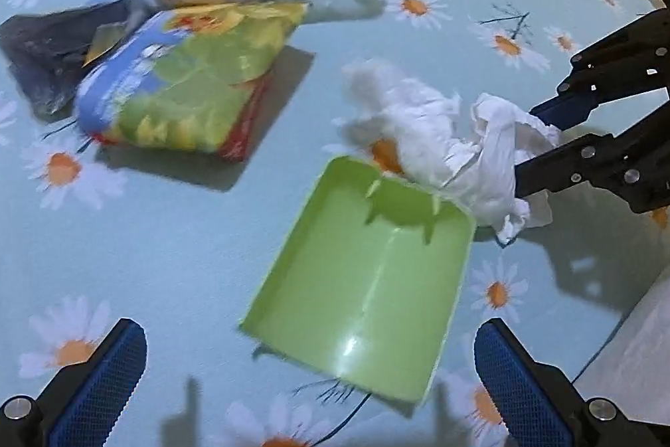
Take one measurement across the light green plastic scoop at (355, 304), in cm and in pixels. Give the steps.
Actual size ≈ 9.0 cm
Endpoints: (325, 374), (409, 182)
Size in pixels = √((409 − 325)² + (374 − 182)²) = 210 px
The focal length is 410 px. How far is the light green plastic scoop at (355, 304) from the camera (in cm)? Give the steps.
Depth = focal length × actual size / size in pixels = 410 × 9.0 / 210 = 17.6 cm
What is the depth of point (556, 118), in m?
0.187
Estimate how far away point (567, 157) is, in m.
0.156
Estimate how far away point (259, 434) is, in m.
0.152
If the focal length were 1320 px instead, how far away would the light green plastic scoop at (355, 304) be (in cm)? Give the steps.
Depth = focal length × actual size / size in pixels = 1320 × 9.0 / 210 = 56.6 cm
